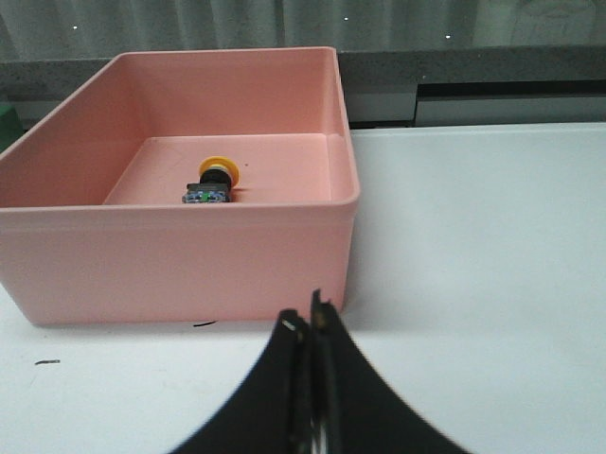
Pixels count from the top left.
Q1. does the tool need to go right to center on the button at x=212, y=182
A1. No

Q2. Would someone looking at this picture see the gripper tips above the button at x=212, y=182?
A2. No.

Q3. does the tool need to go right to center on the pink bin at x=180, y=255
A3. No

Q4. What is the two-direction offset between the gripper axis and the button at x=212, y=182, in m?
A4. To line the gripper up with the button at x=212, y=182 in its own frame, it should move 0.084 m to the left and 0.048 m down.

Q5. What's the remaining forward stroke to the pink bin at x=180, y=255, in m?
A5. The pink bin at x=180, y=255: 0.157 m.

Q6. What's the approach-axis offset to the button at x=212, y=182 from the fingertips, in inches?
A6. Approximately 12.1 in.

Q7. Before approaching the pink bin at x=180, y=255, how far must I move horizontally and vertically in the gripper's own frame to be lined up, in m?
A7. Go 0.076 m to the left and 0.051 m down.

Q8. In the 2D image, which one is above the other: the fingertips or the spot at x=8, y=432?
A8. In the 2D image, the fingertips are above the spot at x=8, y=432.

